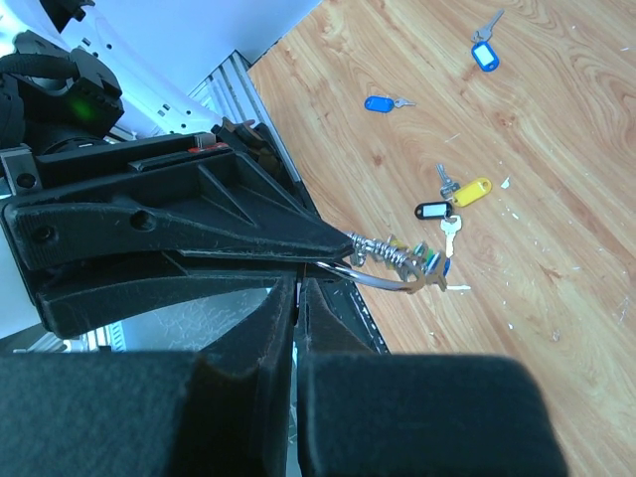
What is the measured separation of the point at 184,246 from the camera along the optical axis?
0.151m

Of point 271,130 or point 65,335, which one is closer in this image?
point 65,335

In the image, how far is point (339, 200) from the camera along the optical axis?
1.886ft

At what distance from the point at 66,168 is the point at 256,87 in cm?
62.5

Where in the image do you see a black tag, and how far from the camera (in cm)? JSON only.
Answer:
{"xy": [432, 210], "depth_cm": 49.2}

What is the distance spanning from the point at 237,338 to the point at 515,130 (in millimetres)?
489

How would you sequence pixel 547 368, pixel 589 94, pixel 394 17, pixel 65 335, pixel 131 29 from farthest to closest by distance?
1. pixel 131 29
2. pixel 394 17
3. pixel 589 94
4. pixel 547 368
5. pixel 65 335

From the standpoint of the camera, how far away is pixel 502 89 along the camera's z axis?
490 millimetres

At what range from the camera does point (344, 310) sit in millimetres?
528

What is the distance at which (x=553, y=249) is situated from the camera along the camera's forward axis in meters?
0.419

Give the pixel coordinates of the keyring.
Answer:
(384, 283)

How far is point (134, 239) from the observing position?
0.146 meters

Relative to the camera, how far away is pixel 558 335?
1.306 ft

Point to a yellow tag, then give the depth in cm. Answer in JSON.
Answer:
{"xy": [472, 189], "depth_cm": 47.4}

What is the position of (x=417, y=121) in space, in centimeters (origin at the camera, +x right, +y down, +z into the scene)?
(14.4, -16.0, 53.9)

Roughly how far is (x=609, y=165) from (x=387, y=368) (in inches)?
19.59

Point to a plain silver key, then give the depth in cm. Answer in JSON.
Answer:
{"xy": [448, 234], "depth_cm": 48.0}

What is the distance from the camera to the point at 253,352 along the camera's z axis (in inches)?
3.05

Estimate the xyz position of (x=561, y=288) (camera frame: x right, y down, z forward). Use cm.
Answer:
(26.2, 5.6, 40.6)

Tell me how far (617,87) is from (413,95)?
235mm

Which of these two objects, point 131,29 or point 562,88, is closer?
point 562,88
